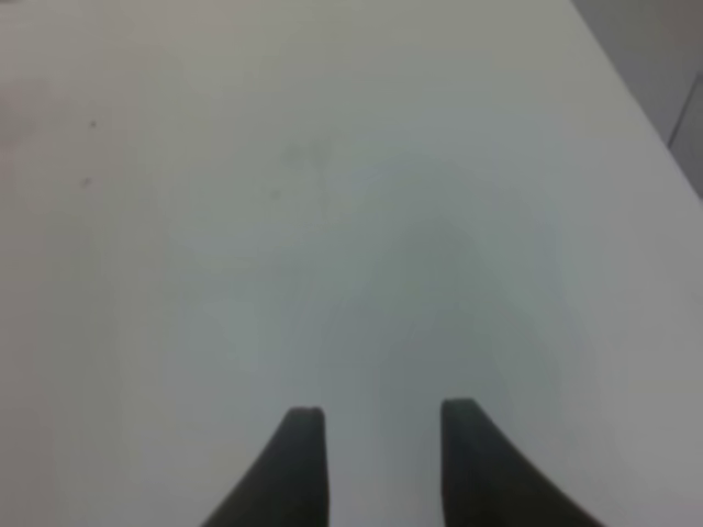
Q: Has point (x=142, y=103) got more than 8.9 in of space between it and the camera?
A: yes
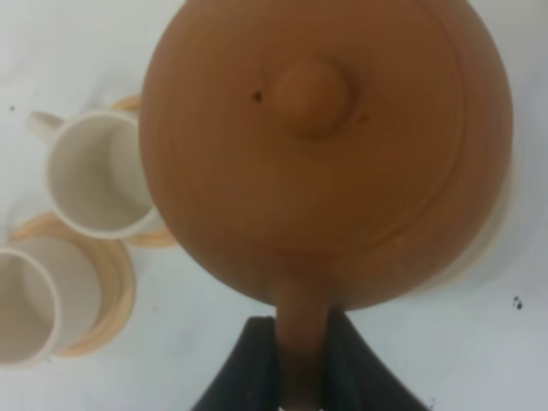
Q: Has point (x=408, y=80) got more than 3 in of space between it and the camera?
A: yes
